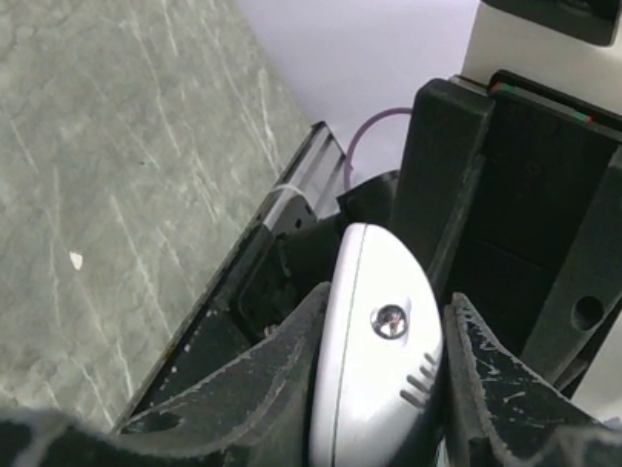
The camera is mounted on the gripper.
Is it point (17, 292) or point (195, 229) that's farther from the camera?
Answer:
point (195, 229)
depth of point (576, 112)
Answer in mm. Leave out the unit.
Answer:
173
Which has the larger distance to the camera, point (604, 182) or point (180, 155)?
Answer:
point (180, 155)
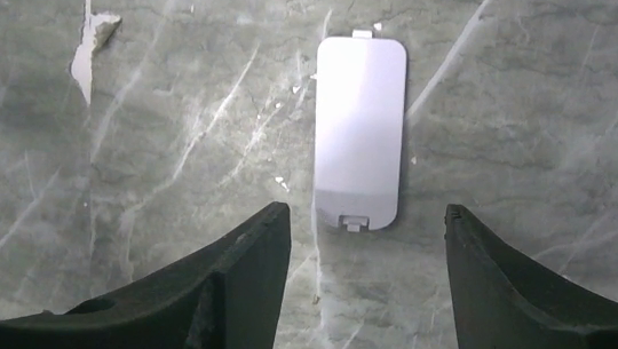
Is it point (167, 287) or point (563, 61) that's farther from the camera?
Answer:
point (563, 61)
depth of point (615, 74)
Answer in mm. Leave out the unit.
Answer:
136
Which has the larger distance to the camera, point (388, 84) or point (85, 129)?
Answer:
point (85, 129)
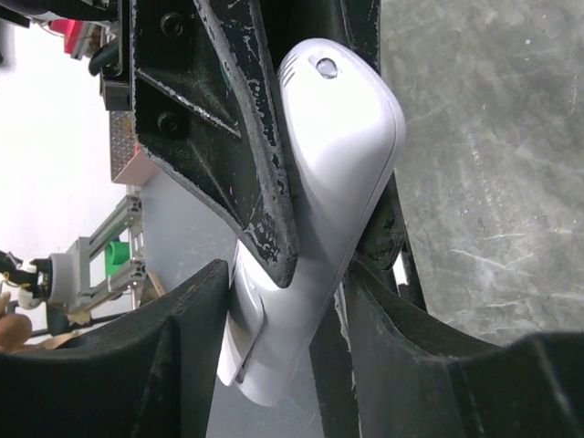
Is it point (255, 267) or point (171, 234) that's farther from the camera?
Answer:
point (171, 234)
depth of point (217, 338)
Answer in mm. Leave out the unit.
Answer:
127
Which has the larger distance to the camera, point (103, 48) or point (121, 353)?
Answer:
point (103, 48)
